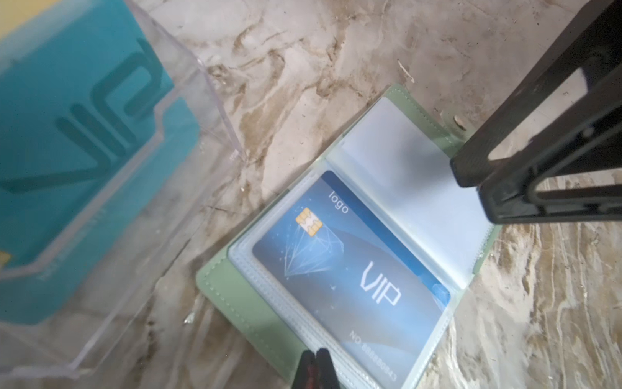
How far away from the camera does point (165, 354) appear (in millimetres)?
98

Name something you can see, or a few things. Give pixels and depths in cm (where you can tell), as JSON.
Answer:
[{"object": "clear tiered plastic stand", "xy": [198, 109]}, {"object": "dark blue credit card", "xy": [349, 281], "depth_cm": 11.5}, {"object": "teal VIP card", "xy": [51, 137], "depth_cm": 7.8}]

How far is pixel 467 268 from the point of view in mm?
136

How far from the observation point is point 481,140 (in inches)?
4.52

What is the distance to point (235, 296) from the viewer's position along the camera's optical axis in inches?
4.14

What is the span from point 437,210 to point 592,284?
0.416ft

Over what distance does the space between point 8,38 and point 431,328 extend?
0.171 meters

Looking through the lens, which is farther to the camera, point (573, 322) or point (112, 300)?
point (573, 322)

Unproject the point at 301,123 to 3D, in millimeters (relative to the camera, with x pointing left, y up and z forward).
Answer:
(5, 36, 150)

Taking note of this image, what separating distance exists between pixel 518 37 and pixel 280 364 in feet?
0.998

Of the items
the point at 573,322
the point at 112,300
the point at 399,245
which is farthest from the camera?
the point at 573,322

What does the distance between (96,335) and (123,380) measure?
0.019 meters

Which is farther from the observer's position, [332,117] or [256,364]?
[332,117]

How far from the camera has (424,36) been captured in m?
0.204

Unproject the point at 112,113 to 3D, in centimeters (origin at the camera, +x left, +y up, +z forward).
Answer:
(6.6, 2.5, 9.0)

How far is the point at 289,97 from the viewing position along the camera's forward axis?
0.155m

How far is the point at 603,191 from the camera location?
0.277ft

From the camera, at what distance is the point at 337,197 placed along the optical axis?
0.127 meters
